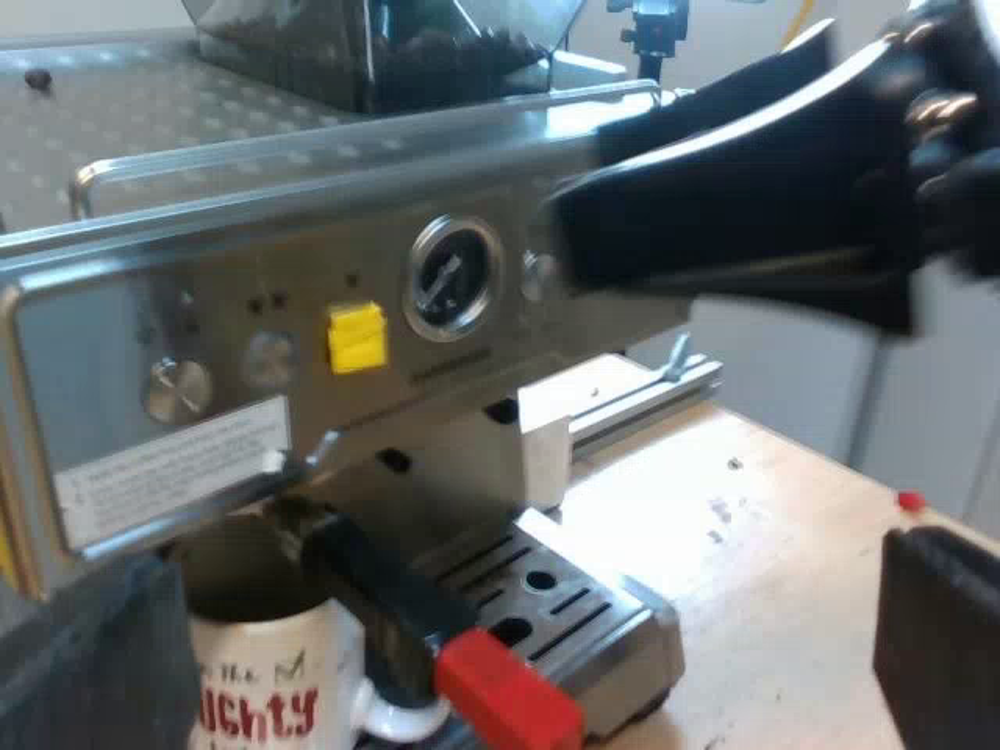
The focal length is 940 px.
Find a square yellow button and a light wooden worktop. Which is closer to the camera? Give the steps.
Square yellow button: pixel (357, 336), depth ≈ 30.2 cm
Light wooden worktop: pixel (782, 532), depth ≈ 69.1 cm
Compare the depths: 30.2 < 69.1
Closer: square yellow button
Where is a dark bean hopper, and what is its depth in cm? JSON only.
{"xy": [375, 47], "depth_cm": 34.0}
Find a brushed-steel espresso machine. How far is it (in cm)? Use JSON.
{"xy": [235, 297], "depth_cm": 26.9}
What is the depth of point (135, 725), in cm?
10.5
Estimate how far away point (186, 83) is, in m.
0.378
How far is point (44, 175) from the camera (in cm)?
26.6
